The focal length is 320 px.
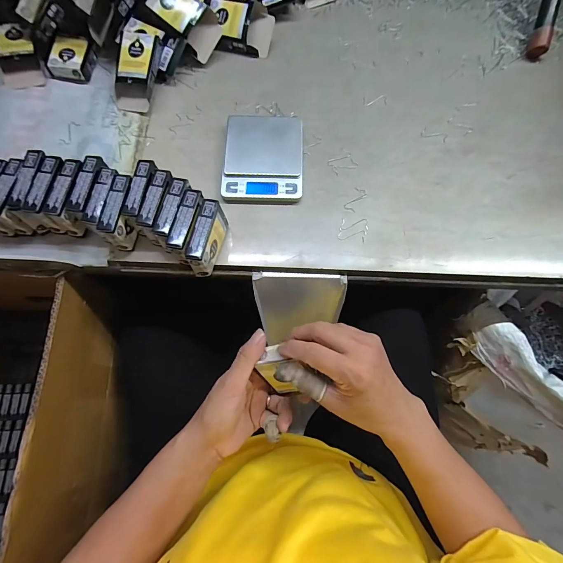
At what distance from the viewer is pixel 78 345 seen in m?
0.436

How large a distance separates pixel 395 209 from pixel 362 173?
0.066 m

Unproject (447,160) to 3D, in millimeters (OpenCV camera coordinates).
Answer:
(230, -167, 438)

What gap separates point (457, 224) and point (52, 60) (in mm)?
613

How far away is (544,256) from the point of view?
0.399 metres

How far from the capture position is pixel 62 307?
1.317 ft

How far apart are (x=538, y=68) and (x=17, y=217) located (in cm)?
75.2

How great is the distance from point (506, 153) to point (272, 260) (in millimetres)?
363

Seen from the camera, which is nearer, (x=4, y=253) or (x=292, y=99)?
(x=4, y=253)

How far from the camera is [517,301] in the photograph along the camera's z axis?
0.543m

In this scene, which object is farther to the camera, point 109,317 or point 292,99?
point 109,317

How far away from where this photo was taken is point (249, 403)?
1.115 feet

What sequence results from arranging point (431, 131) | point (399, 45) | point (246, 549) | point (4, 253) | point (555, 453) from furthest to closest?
point (555, 453) → point (399, 45) → point (431, 131) → point (4, 253) → point (246, 549)

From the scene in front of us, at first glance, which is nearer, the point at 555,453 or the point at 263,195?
the point at 263,195

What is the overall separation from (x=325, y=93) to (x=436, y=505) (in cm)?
53.1

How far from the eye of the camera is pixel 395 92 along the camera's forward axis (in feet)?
1.540

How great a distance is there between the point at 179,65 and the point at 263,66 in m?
0.126

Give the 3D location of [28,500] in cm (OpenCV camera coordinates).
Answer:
(-27.3, 23.6, 34.2)

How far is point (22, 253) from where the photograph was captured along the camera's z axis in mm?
384

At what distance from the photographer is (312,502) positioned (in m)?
0.306

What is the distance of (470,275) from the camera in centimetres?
38.9

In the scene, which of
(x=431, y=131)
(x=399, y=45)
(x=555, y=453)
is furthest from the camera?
(x=555, y=453)

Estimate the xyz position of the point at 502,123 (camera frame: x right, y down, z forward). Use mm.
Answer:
(316, -226, 453)
